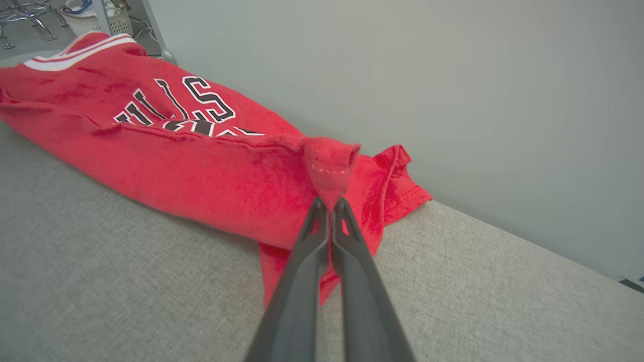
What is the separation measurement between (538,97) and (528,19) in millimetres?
95

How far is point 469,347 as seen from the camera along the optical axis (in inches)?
6.33

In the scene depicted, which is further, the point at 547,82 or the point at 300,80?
the point at 300,80

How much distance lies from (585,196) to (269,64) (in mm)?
554

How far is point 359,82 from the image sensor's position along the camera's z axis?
1.313ft

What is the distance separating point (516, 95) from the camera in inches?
12.02

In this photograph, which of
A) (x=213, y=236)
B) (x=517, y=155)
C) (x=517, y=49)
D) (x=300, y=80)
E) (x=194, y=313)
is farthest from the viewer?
(x=300, y=80)

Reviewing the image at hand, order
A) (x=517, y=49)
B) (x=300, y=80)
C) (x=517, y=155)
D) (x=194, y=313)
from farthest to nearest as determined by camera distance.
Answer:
(x=300, y=80)
(x=517, y=155)
(x=517, y=49)
(x=194, y=313)

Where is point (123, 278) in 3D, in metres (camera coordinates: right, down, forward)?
(-0.134, 0.066, 0.163)

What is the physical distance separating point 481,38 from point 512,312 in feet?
0.95

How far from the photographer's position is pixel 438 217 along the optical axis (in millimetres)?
237

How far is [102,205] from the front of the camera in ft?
0.65

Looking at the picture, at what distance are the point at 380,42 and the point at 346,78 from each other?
80 millimetres

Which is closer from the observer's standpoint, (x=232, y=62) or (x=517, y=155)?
(x=517, y=155)

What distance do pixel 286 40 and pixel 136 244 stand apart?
14.81 inches

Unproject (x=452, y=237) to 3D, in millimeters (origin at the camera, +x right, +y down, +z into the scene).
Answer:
(120, 51, 223)

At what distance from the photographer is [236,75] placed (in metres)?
0.53

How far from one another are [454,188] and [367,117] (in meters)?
0.20

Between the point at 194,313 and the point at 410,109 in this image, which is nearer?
the point at 194,313

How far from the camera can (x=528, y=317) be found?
0.585 ft

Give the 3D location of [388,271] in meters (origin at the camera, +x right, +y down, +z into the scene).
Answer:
(0.052, 0.070, 0.190)

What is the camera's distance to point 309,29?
380 mm

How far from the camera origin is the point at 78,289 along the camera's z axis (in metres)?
0.16
